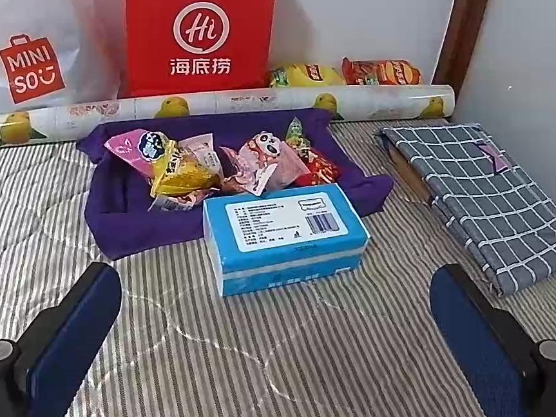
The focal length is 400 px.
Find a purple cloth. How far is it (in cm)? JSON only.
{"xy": [122, 227], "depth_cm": 39.4}
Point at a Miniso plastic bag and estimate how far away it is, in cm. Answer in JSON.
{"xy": [19, 9], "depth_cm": 42.9}
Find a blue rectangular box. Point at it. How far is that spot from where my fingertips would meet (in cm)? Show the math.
Where the fingertips would meet: at (274, 260), depth ≈ 13.1 cm
Blue rectangular box: at (301, 233), depth ≈ 38.6 cm
Ahead = object depth − fingertip depth = 38.6 − 13.1 = 25.5 cm
Right of the fingertips ≈ 2.7 cm
Down from the fingertips ≈ 4.1 cm
Straight-line distance = √(ahead² + right² + down²) = √(25.5² + 2.7² + 4.1²) = 26.0 cm
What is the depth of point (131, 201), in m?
0.468
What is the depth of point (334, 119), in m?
0.685
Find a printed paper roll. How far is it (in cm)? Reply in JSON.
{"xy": [355, 102], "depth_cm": 67.6}
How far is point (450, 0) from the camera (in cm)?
79.3
